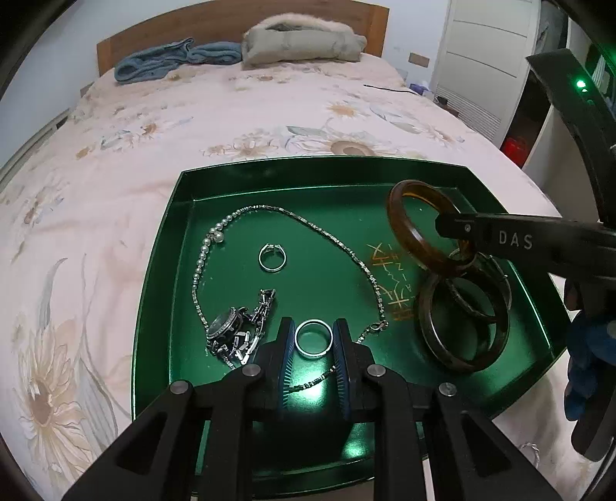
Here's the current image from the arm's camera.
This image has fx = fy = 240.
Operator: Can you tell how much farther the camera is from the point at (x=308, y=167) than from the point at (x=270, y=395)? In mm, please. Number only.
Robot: 129
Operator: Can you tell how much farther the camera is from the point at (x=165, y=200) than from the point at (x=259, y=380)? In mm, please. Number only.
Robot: 114
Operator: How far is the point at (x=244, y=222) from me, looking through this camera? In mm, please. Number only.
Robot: 177
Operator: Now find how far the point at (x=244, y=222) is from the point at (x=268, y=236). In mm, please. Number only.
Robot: 25
